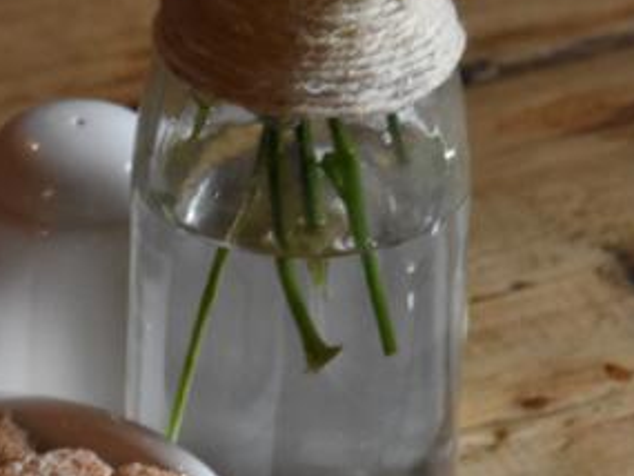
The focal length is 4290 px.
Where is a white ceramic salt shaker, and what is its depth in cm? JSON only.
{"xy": [50, 254], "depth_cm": 77.6}
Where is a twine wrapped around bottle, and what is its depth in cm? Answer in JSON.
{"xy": [303, 25], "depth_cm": 70.8}
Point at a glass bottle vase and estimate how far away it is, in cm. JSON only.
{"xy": [310, 341], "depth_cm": 74.1}
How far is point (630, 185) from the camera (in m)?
0.897
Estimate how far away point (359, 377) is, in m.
0.749
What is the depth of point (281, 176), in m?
0.731
